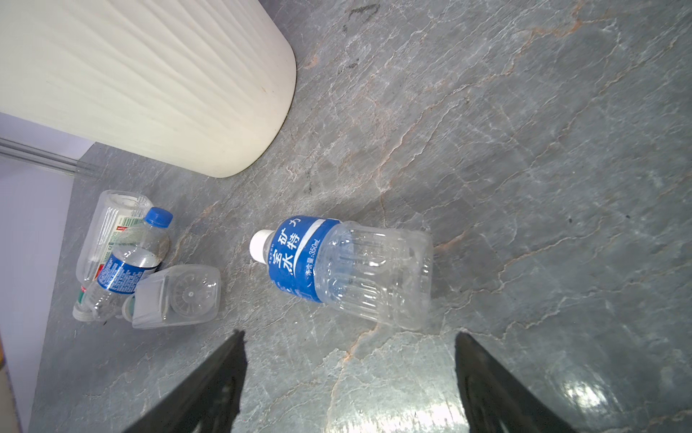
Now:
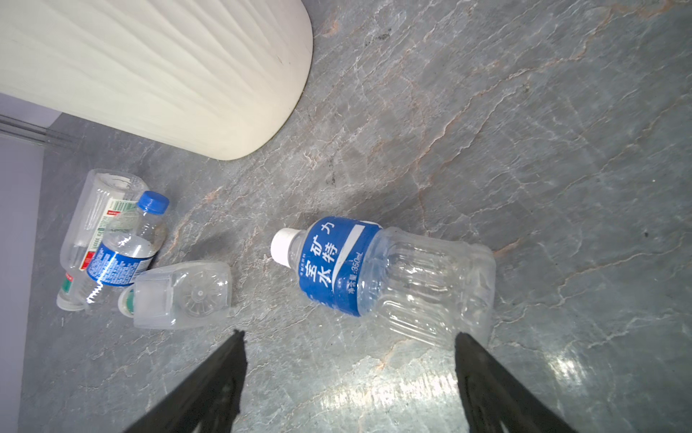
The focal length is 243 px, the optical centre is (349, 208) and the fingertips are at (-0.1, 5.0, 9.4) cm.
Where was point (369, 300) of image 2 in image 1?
[324, 281]
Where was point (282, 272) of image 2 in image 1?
[264, 275]
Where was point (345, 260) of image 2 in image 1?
[305, 246]
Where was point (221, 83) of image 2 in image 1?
[211, 110]
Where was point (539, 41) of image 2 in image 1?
[476, 61]
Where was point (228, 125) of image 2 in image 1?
[220, 145]
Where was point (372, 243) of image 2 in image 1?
[329, 232]
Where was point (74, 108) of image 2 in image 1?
[92, 134]
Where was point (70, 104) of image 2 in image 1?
[89, 130]
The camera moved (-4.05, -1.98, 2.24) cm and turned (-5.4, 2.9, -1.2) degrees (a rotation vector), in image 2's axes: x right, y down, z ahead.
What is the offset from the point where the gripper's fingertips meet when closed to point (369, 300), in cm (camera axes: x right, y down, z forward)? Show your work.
Same point in image 1: (324, 281)
Lens distortion: small
Corrected for the turn = (324, 281) rotated by (5.4, -2.9, 1.2) degrees = (311, 256)
Disparity in x = 311 − 369 = -58 px
Pixels from centre = 311 − 349 = -38 px
Depth = (focal length × move right − pixels from centre × move ahead) ÷ disparity = (243 × (-4.05) − (-38) × 2.24) ÷ (-58) = (-984.15 − (-85.12)) ÷ (-58) = -899.03 ÷ (-58) = 15.5 cm
Right of the camera ≈ 1.3 cm
Down from the camera ≈ 5.5 cm
From the fingertips = (right, down, depth) − fingertips = (1.3, 5.5, 15.5) − (-0.1, 5.0, 9.4) = (1.4, 0.5, 6.1) cm
Between the fingers? no
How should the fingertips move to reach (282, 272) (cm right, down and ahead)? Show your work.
Same point in image 1: (264, 275)
Lens distortion: small
Corrected for the turn = (264, 275) rotated by (5.4, -2.9, 1.2) degrees = (251, 250)
Disparity in x = 251 − 282 = -31 px
Pixels from centre = 251 − 349 = -98 px
Depth = (focal length × move right − pixels from centre × move ahead) ÷ disparity = (243 × (-4.05) − (-98) × 2.24) ÷ (-31) = (-984.15 − (-219.52)) ÷ (-31) = -764.63 ÷ (-31) = 24.7 cm
Right of the camera ≈ -6.9 cm
Down from the camera ≈ 6.1 cm
From the fingertips = (right, down, depth) − fingertips = (-6.9, 6.1, 24.7) − (-0.1, 5.0, 9.4) = (-6.8, 1.1, 15.3) cm
Between the fingers? no
